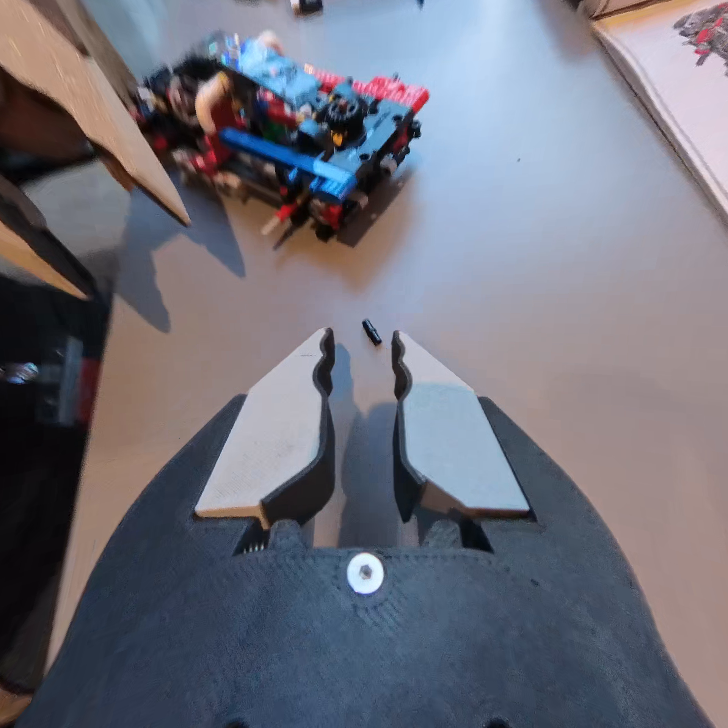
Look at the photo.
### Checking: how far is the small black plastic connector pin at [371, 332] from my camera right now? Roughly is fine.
17 cm

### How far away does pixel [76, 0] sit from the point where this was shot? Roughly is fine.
91 cm

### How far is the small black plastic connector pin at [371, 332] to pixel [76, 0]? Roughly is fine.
155 cm

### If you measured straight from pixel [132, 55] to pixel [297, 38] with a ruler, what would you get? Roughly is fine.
20 cm

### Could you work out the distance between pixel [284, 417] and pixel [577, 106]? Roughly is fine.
29 cm

